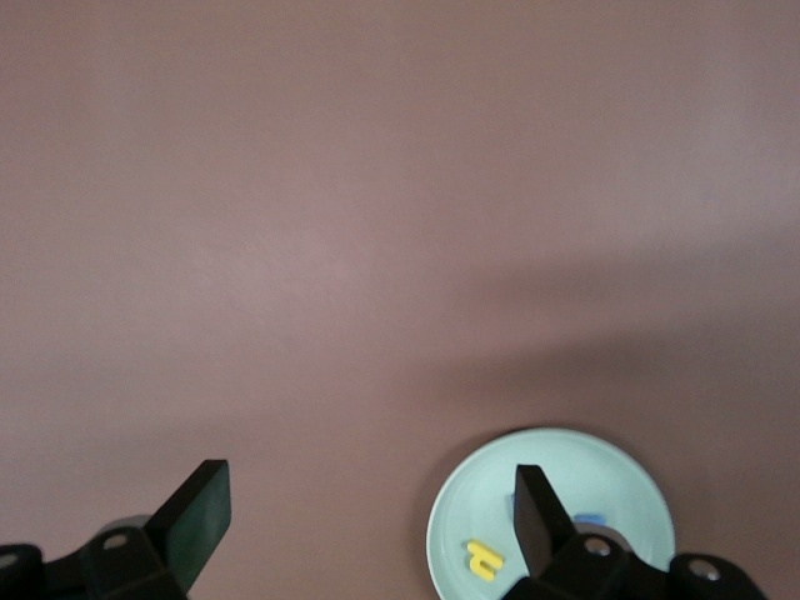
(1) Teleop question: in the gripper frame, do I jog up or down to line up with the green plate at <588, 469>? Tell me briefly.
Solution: Shift down.
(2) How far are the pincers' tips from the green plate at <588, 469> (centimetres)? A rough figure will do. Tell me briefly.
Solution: The green plate at <588, 469> is 30 cm away.
